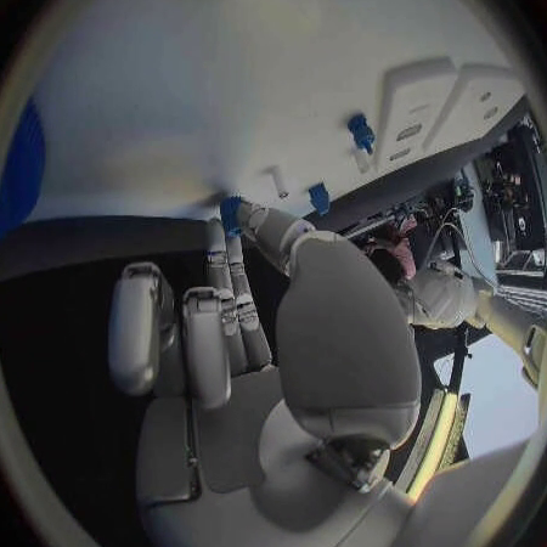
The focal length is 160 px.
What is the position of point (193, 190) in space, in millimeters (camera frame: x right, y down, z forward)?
(-57, -47, 104)

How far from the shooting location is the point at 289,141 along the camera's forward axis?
0.312ft

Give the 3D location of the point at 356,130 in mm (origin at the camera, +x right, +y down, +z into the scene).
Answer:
(57, -79, 89)

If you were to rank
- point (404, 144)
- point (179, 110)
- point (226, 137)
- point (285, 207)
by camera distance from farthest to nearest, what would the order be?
point (285, 207), point (404, 144), point (226, 137), point (179, 110)

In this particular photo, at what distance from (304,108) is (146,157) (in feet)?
0.280

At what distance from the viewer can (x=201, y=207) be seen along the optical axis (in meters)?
0.128

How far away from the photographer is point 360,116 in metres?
0.083

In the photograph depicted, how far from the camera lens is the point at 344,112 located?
0.258 feet

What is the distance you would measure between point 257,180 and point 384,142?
0.113 meters

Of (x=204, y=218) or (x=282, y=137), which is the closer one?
(x=282, y=137)

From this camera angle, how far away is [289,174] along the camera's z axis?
0.439 ft

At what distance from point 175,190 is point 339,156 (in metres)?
0.135

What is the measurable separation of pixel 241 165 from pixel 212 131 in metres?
0.035

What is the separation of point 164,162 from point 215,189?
4.6 cm

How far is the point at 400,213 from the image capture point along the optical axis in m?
1.074

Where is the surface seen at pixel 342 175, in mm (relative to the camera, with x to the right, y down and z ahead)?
(77, -88, 164)

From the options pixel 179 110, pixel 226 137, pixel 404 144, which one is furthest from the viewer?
pixel 404 144

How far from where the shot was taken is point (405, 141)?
105 mm

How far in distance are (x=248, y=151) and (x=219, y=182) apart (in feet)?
0.101

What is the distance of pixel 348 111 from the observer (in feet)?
0.254

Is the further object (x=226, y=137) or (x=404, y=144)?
(x=404, y=144)

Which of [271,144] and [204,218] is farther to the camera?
[204,218]

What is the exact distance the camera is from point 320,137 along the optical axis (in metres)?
0.099
